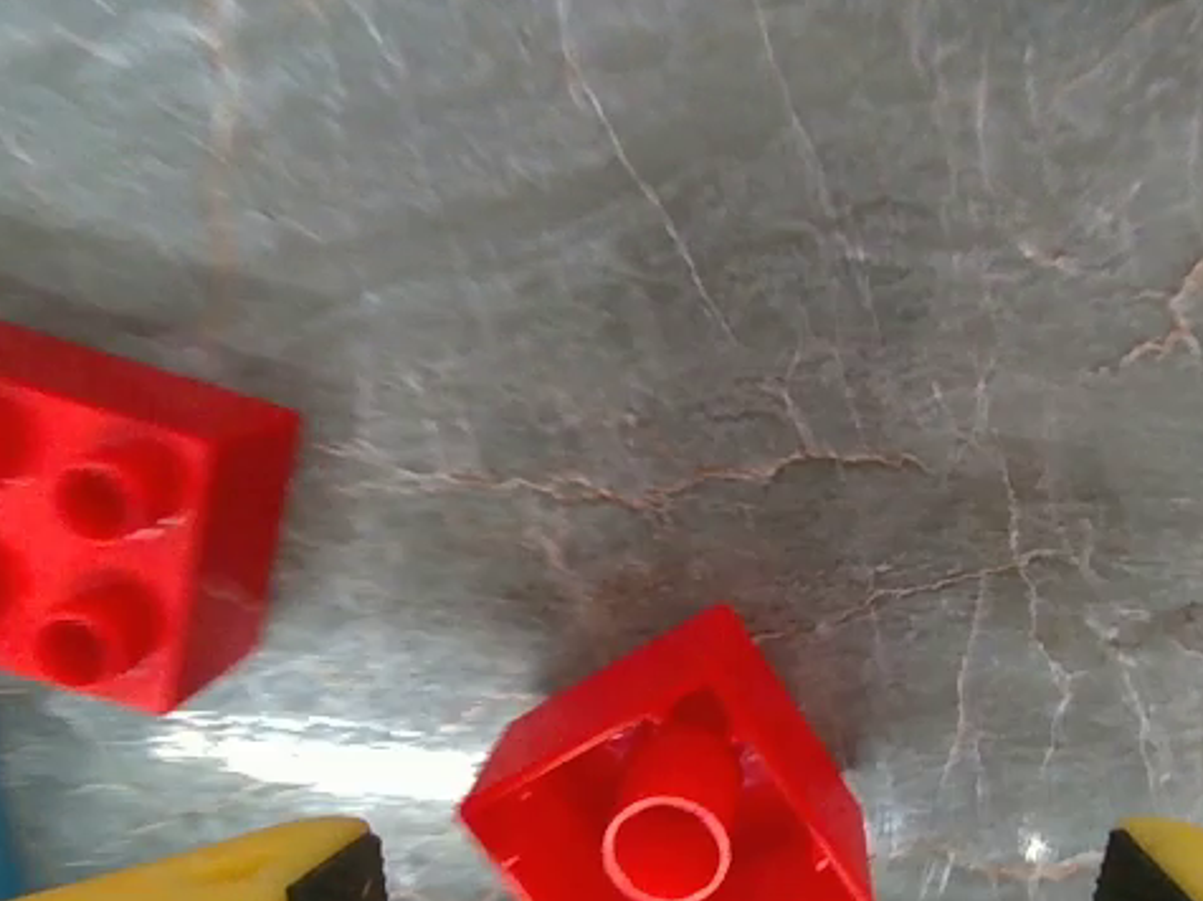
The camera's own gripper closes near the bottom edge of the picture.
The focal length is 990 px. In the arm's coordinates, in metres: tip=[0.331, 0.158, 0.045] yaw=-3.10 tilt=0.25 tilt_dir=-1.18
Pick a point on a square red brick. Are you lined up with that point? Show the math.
Square red brick: at (669, 849)
Where the gripper would land: (744, 823)
Gap right in the picture: about -0.008 m
Gap up in the picture: about -0.005 m
Picture right, in the arm's axes = (cos(yaw), sin(yaw)) = (cos(-3.10), sin(-3.10)) = (-0.999, -0.042)
Picture up, in the arm's axes = (-sin(yaw), cos(yaw)) = (0.042, -0.999)
Move = gap right * picture right + gap up * picture up = -0.008 * (-0.999, -0.042) + (-0.005) * (0.042, -0.999) = (0.008, 0.005) m
Goal = tip + move = (0.331, 0.158) + (0.008, 0.005) = (0.339, 0.163) m
Length of the move = sqrt(0.008^2 + 0.005^2) = 0.009 m
Lined up (within 0.02 m)? 0.009 < 0.02, so yes
